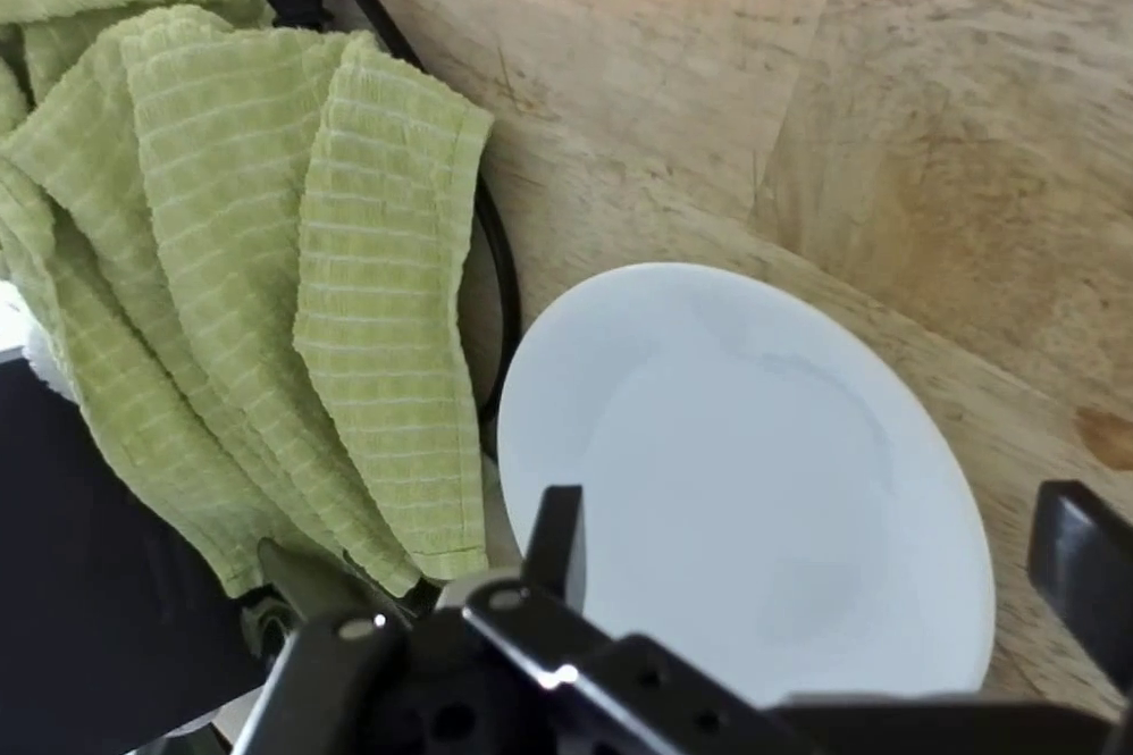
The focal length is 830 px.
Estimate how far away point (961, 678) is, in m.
0.22
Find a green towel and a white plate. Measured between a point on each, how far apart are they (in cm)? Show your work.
Green towel: pixel (216, 202), depth ≈ 28.8 cm
White plate: pixel (790, 558), depth ≈ 25.4 cm
Gap in the image plane ≈ 22.6 cm
Depth gap = 28.8 - 25.4 = 3.4 cm
Straight-line distance = √(gap in the image plane² + depth gap²) = √(22.6² + 3.4²) = 22.9 cm
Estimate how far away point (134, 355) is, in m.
0.33
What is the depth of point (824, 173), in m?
0.21
